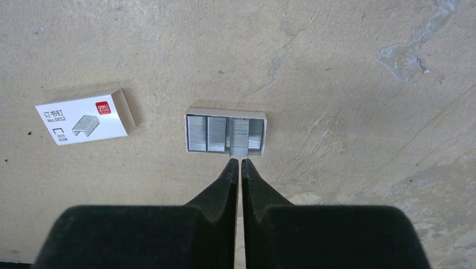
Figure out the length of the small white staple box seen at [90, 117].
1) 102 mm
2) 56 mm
2
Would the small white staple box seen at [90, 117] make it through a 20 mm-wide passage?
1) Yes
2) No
2
